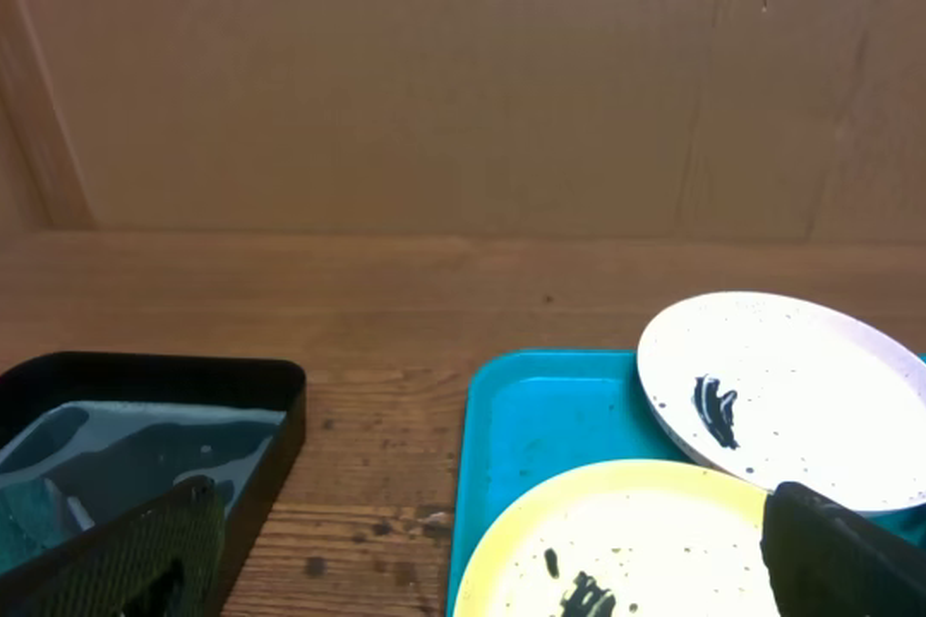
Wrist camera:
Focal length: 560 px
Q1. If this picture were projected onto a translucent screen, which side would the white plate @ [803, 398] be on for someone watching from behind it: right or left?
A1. left

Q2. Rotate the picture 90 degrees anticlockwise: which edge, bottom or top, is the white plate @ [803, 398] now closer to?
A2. top

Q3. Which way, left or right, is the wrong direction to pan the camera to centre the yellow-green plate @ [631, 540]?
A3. left

